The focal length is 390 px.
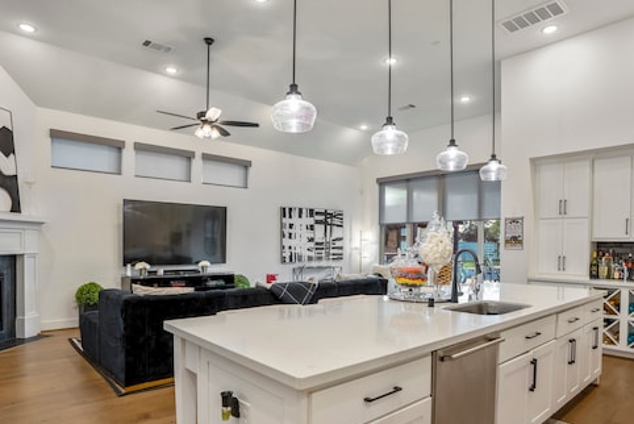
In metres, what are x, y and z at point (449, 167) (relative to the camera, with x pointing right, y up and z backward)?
(1.26, 0.41, -3.71)

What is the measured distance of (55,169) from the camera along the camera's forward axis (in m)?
5.56

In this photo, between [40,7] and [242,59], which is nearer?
[40,7]

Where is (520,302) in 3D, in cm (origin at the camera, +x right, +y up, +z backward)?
(136, -61, -253)

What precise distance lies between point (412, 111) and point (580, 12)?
3076mm

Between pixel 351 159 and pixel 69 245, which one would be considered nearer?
pixel 69 245

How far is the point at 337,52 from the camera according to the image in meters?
4.98

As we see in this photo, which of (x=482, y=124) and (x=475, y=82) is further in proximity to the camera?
(x=482, y=124)

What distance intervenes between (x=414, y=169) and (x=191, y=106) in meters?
4.53

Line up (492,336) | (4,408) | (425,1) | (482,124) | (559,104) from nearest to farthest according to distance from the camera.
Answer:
(492,336) < (4,408) < (425,1) < (559,104) < (482,124)

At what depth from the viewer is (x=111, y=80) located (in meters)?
5.49

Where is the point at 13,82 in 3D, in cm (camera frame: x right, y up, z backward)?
(-379, 161, -507)

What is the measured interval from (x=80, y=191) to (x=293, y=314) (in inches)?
199

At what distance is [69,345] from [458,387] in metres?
4.60

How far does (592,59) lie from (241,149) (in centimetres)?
541

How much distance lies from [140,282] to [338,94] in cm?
415

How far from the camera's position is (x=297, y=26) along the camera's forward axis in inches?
174

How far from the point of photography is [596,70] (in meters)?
4.47

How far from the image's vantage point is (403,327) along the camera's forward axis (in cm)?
169

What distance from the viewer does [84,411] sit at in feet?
8.96

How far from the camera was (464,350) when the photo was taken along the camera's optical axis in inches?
63.5

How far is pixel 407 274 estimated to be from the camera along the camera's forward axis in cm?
246

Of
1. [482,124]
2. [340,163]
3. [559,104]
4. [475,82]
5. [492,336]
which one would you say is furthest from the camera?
[340,163]
